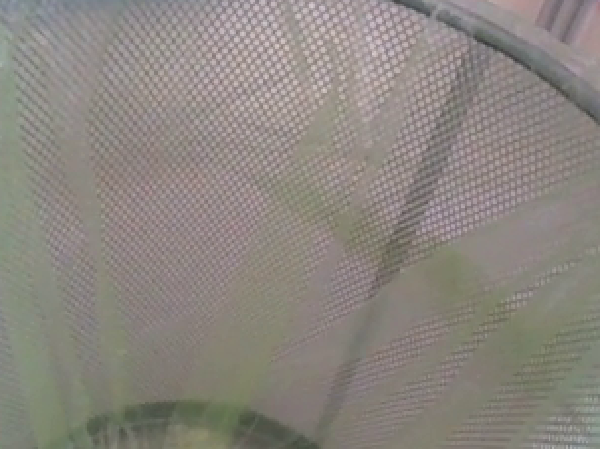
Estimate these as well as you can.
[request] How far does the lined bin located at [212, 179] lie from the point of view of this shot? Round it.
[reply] 36 cm
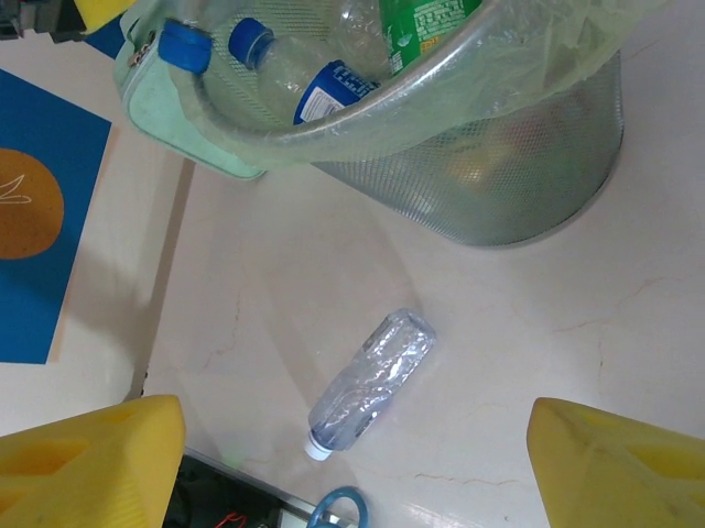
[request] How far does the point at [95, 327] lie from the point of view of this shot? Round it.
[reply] 73 cm
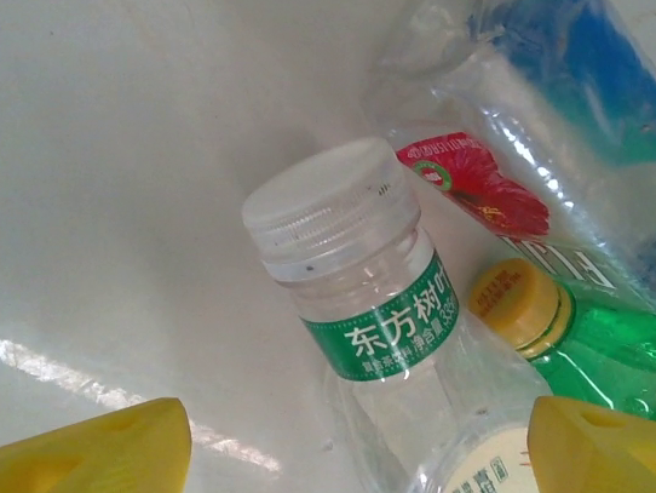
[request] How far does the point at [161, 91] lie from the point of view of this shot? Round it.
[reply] 12 cm
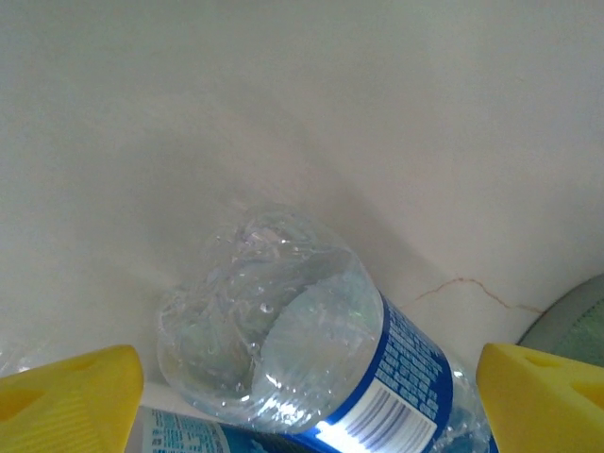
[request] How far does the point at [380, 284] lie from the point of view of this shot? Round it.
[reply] 16 cm
